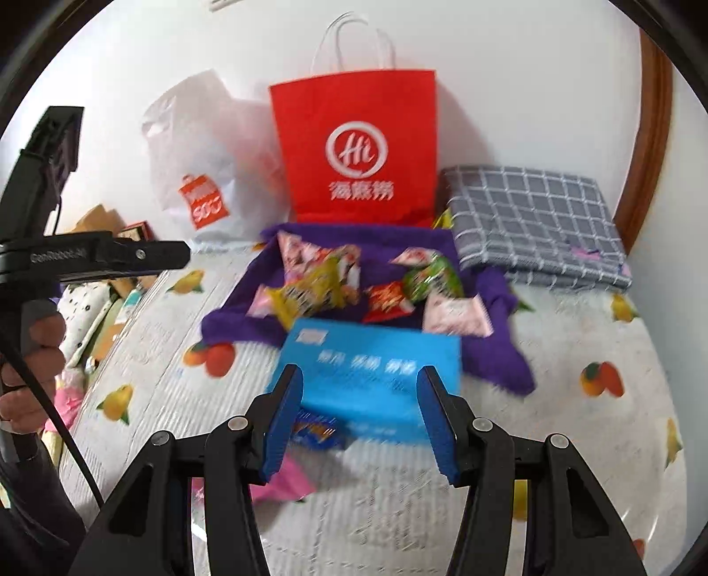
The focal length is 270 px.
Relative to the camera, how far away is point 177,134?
10.79 inches

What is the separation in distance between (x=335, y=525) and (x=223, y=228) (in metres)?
0.454

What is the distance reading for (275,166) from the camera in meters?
0.422

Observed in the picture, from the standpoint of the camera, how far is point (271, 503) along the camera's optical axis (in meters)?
0.182

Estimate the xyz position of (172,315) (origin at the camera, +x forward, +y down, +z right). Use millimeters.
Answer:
(355, 21, -295)

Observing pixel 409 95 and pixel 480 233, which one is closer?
pixel 409 95

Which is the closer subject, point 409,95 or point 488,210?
point 409,95

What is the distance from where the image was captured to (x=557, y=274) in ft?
1.036

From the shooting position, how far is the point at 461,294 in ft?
1.016

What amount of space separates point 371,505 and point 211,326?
0.888 feet

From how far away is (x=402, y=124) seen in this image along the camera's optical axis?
30.1cm

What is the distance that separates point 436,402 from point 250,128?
1.539 ft

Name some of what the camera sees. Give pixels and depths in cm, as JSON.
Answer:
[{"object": "purple towel", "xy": [500, 355], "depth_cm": 23.9}, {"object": "white plastic bag", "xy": [208, 164], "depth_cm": 33.0}, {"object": "red paper bag", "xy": [354, 146], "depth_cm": 33.4}, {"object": "folded grey checked cloth", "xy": [536, 222], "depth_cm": 35.8}, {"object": "blue box", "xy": [372, 368], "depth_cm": 21.1}, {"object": "small blue packet", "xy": [317, 432], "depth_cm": 19.9}]

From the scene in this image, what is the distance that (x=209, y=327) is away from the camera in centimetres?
30.6

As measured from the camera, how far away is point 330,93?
0.916 feet

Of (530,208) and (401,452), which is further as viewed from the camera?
(530,208)

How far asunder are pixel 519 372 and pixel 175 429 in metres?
0.376

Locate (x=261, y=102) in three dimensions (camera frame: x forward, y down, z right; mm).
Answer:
(374, -364, -181)
